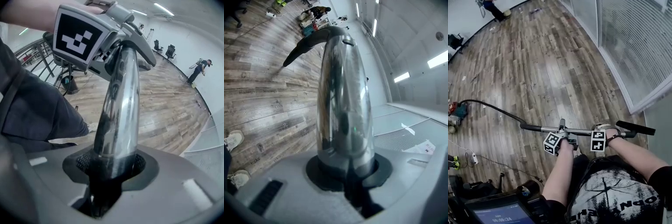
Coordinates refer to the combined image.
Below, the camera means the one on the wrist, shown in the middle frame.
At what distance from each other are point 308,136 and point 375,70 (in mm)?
5098

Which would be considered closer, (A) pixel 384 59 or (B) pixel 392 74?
(B) pixel 392 74

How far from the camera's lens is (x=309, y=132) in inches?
39.24

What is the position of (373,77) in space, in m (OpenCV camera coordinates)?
(2.484, -2.341, 3.723)

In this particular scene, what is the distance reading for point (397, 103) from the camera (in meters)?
2.65

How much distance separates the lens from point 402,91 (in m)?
2.73

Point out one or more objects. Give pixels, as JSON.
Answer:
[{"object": "tube", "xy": [343, 100]}]

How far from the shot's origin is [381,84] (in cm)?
365.6

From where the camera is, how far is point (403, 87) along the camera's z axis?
2.53 meters

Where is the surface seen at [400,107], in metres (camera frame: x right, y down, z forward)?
(2.611, -0.175, 1.950)

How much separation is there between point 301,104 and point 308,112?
0.18 m

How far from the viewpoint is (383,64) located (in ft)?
9.91

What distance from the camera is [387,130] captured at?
1.14 m

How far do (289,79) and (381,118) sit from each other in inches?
95.62

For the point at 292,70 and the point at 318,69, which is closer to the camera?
the point at 292,70

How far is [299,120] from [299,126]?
78 millimetres

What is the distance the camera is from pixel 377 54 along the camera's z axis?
2.89 m

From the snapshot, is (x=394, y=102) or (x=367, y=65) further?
(x=367, y=65)
